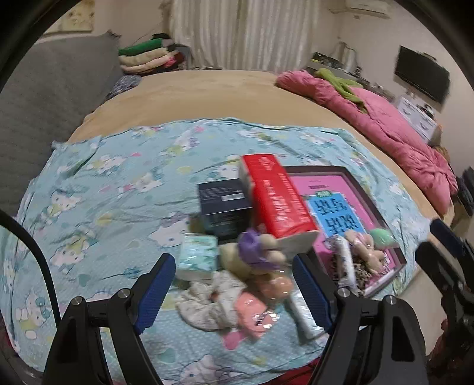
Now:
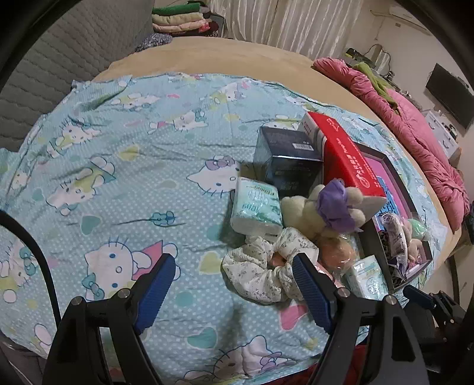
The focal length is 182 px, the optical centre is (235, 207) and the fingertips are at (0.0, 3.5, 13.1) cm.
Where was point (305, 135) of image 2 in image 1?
[239, 182]
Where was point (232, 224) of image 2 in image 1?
[176, 274]
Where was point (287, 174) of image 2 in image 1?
[222, 224]
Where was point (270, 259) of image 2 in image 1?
[210, 296]
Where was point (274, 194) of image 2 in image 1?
[211, 244]
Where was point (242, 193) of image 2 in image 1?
[182, 249]
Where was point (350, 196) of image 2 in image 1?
[263, 242]
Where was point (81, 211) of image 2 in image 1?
[76, 270]
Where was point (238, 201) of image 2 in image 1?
[179, 256]
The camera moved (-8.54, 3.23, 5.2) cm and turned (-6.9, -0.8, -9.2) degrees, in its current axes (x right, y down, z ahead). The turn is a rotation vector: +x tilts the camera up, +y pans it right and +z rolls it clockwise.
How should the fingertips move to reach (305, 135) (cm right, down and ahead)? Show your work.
Same point in image 1: (239, 182)
Lens distortion: too large to triangulate
Depth by eye ≈ 24.4 cm
Right of the camera ≈ 10.5 cm
Down from the camera ≈ -10.7 cm
Offset = (right, down, depth) - fingertips = (10.5, -10.7, 24.4) - (0.0, 3.5, 13.1) = (10.5, -14.2, 11.3) cm
Would the fingertips close on that exact spot? no
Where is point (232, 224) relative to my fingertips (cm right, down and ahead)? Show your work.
Same point in image 1: (176, 274)
Lens distortion: too large to triangulate
Depth by eye ≈ 18.4 cm
Right of the camera = (x - centre x) × depth / focal length = (232 - 235) × 18.4 / 182 = -0.3 cm
Down from the camera = (y - centre y) × depth / focal length = (224 - 207) × 18.4 / 182 = 1.7 cm
Offset = (right, down, depth) - fingertips = (-0.3, 1.7, 18.4) - (0.0, 3.5, 13.1) = (-0.3, -1.8, 5.3) cm
Would the fingertips close on that exact spot? no
